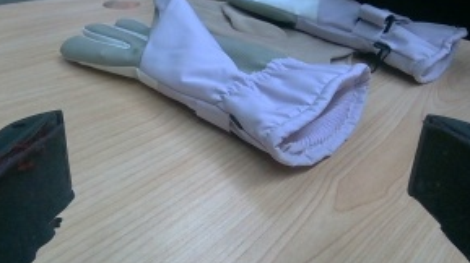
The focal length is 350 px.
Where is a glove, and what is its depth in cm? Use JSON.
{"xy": [413, 44], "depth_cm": 30.5}
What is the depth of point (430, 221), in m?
0.17
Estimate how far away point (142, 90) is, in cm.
27.6
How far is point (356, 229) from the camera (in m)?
0.17
